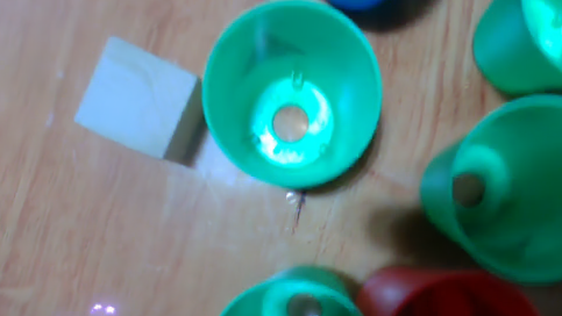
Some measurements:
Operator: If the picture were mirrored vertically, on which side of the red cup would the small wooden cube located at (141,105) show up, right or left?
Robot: Left.
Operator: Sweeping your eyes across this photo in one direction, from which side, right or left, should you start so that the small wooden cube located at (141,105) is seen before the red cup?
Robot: Left.
